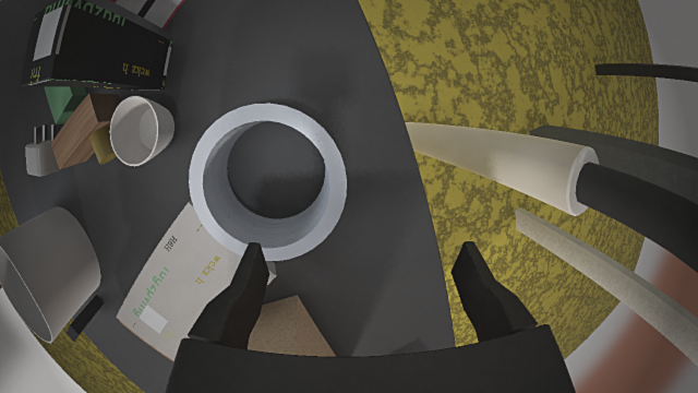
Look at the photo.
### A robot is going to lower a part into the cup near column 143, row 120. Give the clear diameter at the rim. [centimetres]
4.6cm.

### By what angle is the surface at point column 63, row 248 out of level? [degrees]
89 deg.

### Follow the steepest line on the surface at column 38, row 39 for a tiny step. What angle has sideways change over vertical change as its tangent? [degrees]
90 deg.

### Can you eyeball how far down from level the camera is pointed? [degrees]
71 deg.

